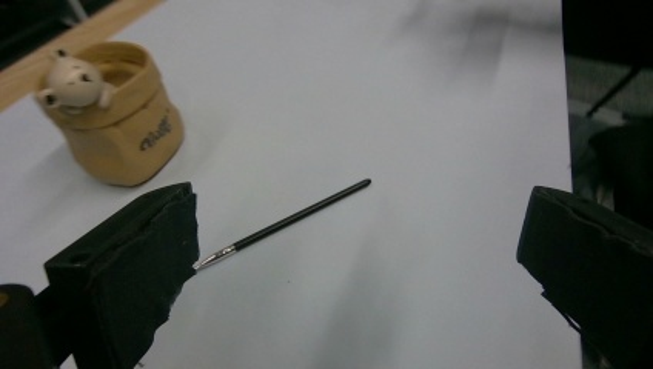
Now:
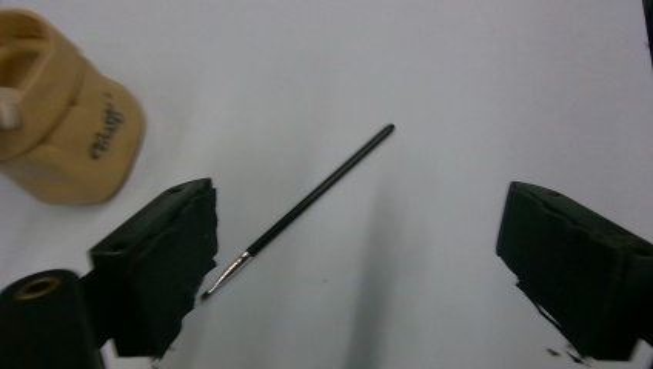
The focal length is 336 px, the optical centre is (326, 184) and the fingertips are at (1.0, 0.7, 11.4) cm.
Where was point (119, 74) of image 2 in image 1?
[176, 105]
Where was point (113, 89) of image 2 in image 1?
[171, 108]
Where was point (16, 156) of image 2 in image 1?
[94, 128]
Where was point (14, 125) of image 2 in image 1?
[105, 106]
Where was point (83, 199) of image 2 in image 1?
[119, 179]
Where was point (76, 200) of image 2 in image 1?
[113, 179]
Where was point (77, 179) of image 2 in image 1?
[123, 160]
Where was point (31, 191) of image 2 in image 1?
[80, 161]
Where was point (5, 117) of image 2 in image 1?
[103, 99]
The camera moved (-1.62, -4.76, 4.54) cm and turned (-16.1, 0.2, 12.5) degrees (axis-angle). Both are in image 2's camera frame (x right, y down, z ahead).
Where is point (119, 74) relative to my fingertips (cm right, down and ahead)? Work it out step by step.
In image 1: (176, 105)
Lens distortion: small
With the camera's turn undone = (176, 105) rotated by (16.1, -0.2, -12.5) degrees = (134, 36)
Shift in y = 36 − 74 = -38 px
Pixels from centre = 36 − 184 = -148 px
Depth = (focal length × move down − pixels from centre × move ahead) / shift = (336 × (-4.76) − (-148) × 4.54) / (-38) = (-1599.36 − (-671.92)) / (-38) = -927.44 / (-38) = 24.4 cm
Right of the camera ≈ -15.2 cm
Down from the camera ≈ -8.1 cm
From the fingertips = (right, down, depth) − fingertips = (-15.2, -8.1, 24.4) − (1.0, 0.7, 11.4) = (-16.2, -8.8, 13.0) cm
Between the fingers? no
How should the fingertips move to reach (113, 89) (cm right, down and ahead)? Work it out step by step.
In image 1: (171, 108)
Lens distortion: small
With the camera's turn undone = (171, 108) rotated by (16.1, -0.2, -12.5) degrees = (130, 41)
Shift in y = 41 − 89 = -48 px
Pixels from centre = 41 − 184 = -143 px
Depth = (focal length × move down − pixels from centre × move ahead) / shift = (336 × (-4.76) − (-143) × 4.54) / (-48) = (-1599.36 − (-649.22)) / (-48) = -950.14 / (-48) = 19.8 cm
Right of the camera ≈ -12.7 cm
Down from the camera ≈ -5.7 cm
From the fingertips = (right, down, depth) − fingertips = (-12.7, -5.7, 19.8) − (1.0, 0.7, 11.4) = (-13.7, -6.4, 8.4) cm
Between the fingers? no
